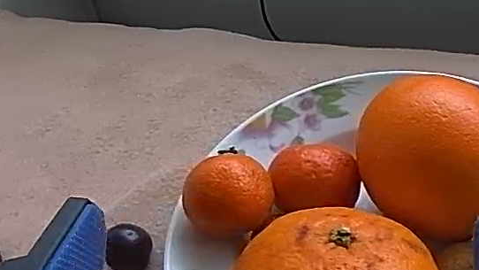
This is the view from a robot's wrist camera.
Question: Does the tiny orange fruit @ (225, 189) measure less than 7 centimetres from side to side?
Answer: Yes.

